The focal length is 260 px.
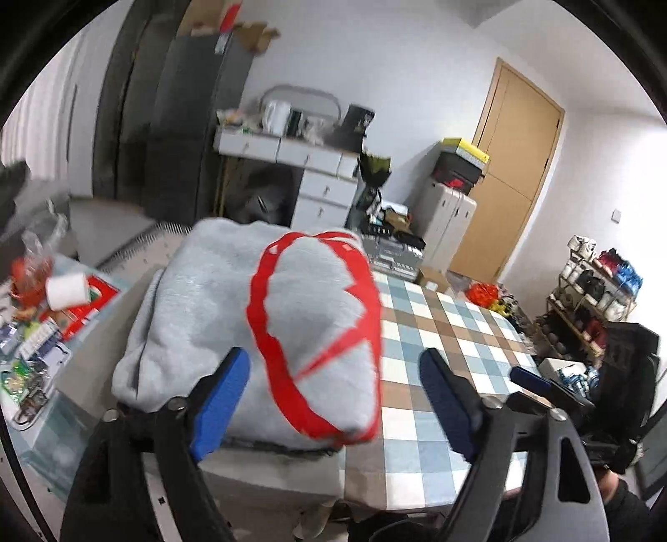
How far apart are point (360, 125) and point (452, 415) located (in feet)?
5.118

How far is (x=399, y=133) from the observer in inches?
63.83

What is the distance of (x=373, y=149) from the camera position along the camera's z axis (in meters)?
1.699

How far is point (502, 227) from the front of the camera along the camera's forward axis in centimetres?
189.7

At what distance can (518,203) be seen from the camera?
5.784ft

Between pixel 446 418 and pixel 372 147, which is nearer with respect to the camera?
pixel 446 418

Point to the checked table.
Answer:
(450, 346)

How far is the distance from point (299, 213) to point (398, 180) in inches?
33.28

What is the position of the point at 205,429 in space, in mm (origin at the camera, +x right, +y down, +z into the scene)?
(-39, 44, 64)

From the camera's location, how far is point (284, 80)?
1.405 metres

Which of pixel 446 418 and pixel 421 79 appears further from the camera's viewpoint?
pixel 421 79

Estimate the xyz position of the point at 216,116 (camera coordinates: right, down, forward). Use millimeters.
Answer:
(-692, -1013, 1189)

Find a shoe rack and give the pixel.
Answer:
[596,288]

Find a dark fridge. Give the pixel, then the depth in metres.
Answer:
[196, 121], 1.154 metres

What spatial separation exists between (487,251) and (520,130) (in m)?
1.175

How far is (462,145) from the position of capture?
133.7 centimetres

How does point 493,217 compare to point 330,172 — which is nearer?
point 330,172

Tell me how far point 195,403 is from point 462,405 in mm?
87

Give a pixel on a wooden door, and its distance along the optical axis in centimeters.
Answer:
(509, 175), 165.8 centimeters

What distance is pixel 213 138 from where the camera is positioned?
4.166 ft

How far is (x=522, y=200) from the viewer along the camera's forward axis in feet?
5.703
